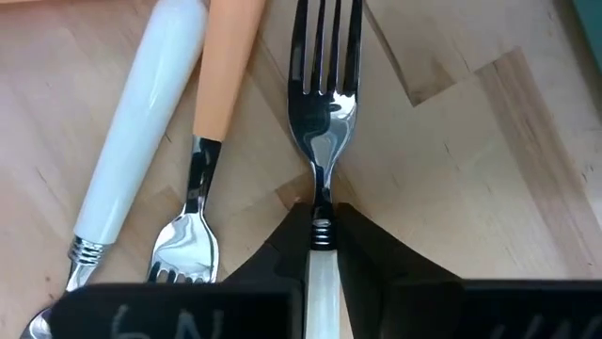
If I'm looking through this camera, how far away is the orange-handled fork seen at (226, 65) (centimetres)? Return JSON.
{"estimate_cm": 9.5}

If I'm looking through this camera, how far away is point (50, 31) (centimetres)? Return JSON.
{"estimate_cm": 9.7}

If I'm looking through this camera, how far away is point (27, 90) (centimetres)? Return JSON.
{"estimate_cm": 9.9}

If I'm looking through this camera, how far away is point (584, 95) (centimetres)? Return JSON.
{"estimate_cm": 11.0}

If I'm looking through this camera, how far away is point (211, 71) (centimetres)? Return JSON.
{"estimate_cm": 9.5}

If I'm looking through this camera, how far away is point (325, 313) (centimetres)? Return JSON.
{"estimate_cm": 11.1}

